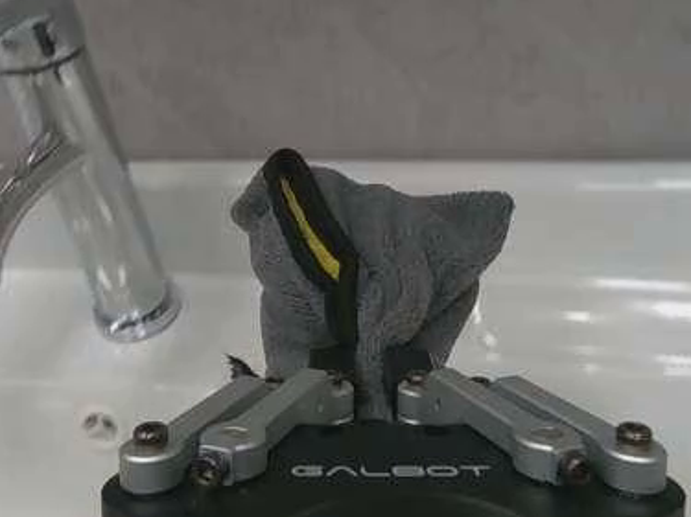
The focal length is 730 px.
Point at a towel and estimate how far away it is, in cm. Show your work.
Pixel: (369, 269)
Edge pixels: (255, 269), (470, 312)
Span in the image = √((470 − 255)² + (312 − 269)²) = 219 px
Physical span ≈ 6.6 cm
Depth = focal length × physical span / span in the image = 730 × 6.6 / 219 = 22.0 cm
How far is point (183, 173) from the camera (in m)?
0.431
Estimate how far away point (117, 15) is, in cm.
40.2
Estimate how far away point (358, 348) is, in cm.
19.2
